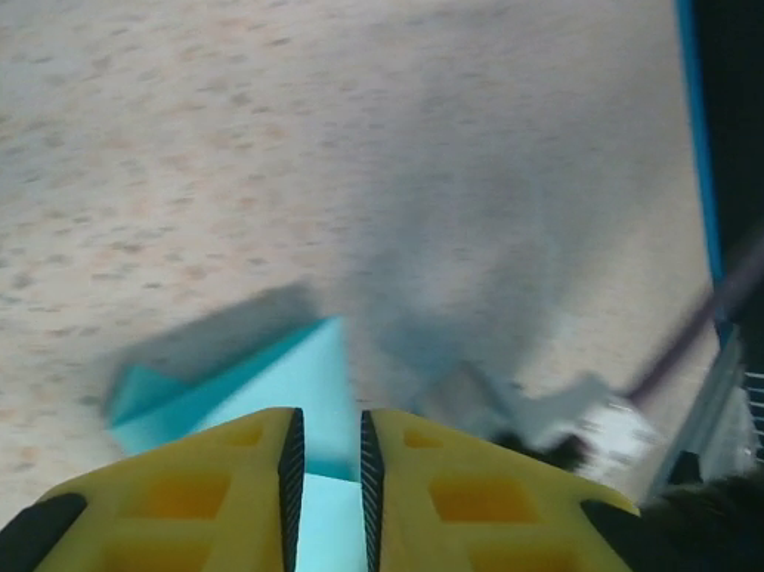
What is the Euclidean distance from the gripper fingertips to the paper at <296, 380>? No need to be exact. 10 centimetres
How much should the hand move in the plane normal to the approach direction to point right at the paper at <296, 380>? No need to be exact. left 1 centimetre, down 6 centimetres
